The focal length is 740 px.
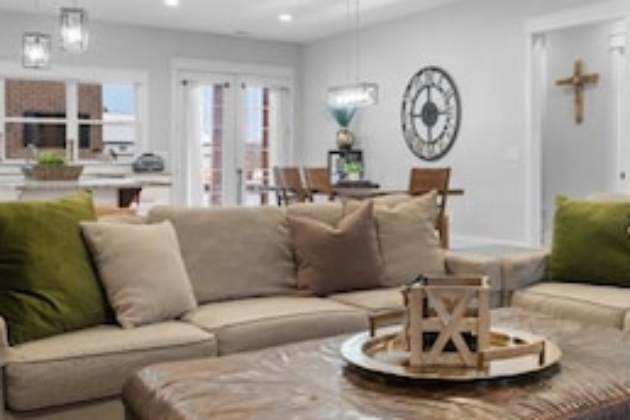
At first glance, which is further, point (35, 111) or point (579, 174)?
point (35, 111)

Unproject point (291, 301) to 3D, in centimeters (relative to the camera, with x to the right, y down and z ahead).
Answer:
(-8, 37, 314)

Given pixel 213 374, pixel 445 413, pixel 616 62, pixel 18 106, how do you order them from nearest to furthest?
pixel 445 413, pixel 213 374, pixel 616 62, pixel 18 106

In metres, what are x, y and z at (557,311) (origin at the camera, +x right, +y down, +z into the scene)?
(1.06, 0.44, 3.11)

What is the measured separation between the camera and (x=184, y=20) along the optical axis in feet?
30.8

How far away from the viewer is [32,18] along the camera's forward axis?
9253 mm

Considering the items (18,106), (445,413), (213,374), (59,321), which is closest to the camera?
(445,413)

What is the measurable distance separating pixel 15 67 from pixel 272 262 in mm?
6978

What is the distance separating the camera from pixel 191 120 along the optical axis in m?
10.2

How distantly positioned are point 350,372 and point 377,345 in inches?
7.9

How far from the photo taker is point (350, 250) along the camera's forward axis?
331cm

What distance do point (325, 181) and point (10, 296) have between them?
4749 millimetres

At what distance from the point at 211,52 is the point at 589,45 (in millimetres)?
5180

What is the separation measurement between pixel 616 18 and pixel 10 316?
5418 millimetres

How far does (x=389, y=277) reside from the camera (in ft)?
11.3

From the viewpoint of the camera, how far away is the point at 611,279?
10.5 feet

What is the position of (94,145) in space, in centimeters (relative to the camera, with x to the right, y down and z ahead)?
(-273, -85, 976)

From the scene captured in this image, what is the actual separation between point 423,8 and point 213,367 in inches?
279

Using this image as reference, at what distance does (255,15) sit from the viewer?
29.2 feet

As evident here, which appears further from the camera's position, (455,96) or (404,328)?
(455,96)

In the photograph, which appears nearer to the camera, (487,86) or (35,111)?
(487,86)

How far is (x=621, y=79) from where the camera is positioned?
6.08 meters

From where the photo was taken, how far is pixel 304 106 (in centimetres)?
1085
